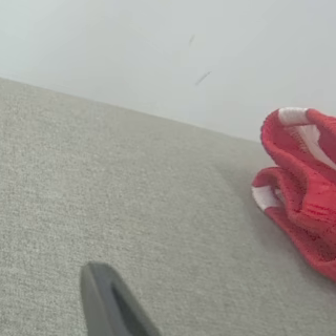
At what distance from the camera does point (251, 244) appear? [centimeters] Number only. 32.5
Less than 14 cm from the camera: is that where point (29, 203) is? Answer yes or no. no
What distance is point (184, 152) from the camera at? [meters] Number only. 0.412
